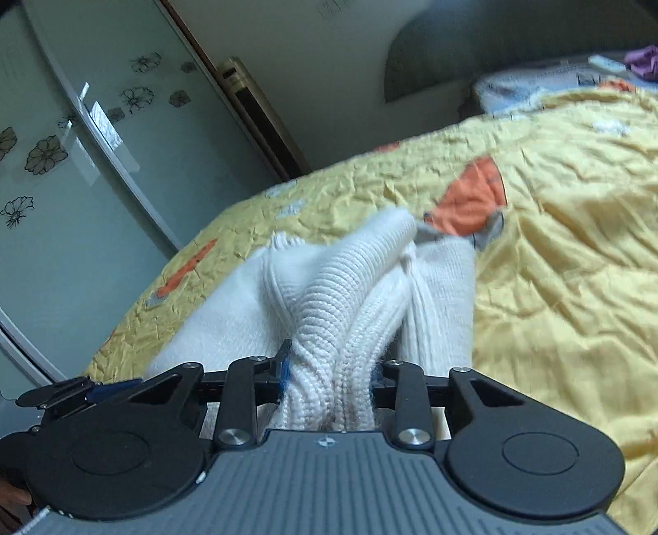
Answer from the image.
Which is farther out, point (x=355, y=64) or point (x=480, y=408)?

point (x=355, y=64)

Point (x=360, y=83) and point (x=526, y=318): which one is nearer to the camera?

point (x=526, y=318)

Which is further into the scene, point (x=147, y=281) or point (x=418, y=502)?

point (x=147, y=281)

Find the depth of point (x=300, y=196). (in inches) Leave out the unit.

24.3

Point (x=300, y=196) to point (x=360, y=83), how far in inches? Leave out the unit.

34.8

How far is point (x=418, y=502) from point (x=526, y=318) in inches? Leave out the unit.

6.7

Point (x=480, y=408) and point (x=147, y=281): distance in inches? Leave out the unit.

47.0

